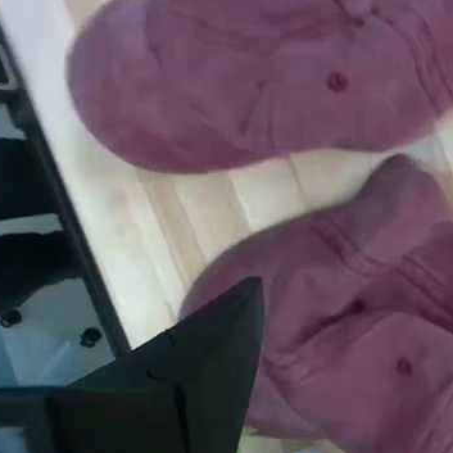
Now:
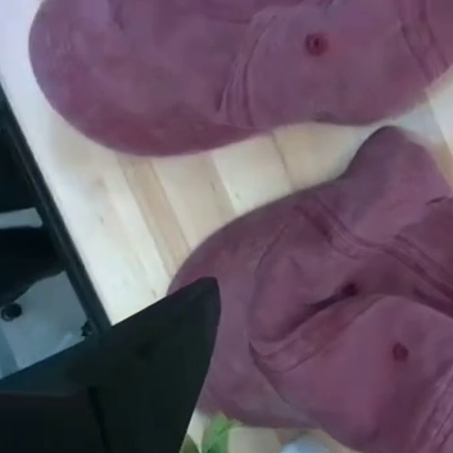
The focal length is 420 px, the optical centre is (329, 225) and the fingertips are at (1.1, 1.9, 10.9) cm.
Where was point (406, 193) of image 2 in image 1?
[414, 217]
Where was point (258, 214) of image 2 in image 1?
[273, 232]
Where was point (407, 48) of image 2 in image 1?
[420, 86]
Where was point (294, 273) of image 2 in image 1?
[307, 289]
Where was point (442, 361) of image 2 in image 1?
[444, 375]
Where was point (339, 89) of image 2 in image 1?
[356, 121]
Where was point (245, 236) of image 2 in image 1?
[261, 252]
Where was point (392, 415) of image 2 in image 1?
[396, 426]
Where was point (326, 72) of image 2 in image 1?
[345, 106]
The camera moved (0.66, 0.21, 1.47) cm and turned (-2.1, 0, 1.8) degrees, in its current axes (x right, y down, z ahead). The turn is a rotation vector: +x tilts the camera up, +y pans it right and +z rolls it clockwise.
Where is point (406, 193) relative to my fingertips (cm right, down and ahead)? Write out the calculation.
Same point in image 1: (414, 217)
Lens distortion: small
Without the rotation = (414, 217) rotated by (2.1, 0, -1.8) degrees = (414, 199)
Disparity in x = 414 − 406 = 8 px, too small to triangulate
Depth ≈ 18.9 cm
Right of the camera = (x − centre x) × depth / focal length = (406 − 329) × 18.9 / 420 = 3.5 cm
Down from the camera = (y − centre y) × depth / focal length = (193 − 225) × 18.9 / 420 = -1.4 cm
Offset = (right, down, depth) − fingertips = (3.5, -1.4, 18.9) − (1.1, 1.9, 10.9) = (2.4, -3.3, 8.0) cm
Would the fingertips close on that exact spot? no
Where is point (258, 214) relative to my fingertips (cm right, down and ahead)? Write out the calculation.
Same point in image 1: (273, 232)
Lens distortion: small
Without the rotation = (273, 232) rotated by (2.1, 0, -1.8) degrees = (273, 218)
Disparity in x = 273 − 258 = 15 px
Pixels from centre = 273 − 329 = -56 px
Depth = (focal length × move right − pixels from centre × move ahead) / disparity = (420 × 0.66 − (-56) × 1.47) / 15 = (277.2 − (-82.32)) / 15 = 359.52 / 15 = 24.0 cm
Right of the camera = (x − centre x) × depth / focal length = (258 − 329) × 24.0 / 420 = -4.1 cm
Down from the camera = (y − centre y) × depth / focal length = (214 − 225) × 24.0 / 420 = -0.6 cm
Offset = (right, down, depth) − fingertips = (-4.1, -0.6, 24.0) − (1.1, 1.9, 10.9) = (-5.2, -2.5, 13.1) cm
Would the fingertips close on that exact spot? no
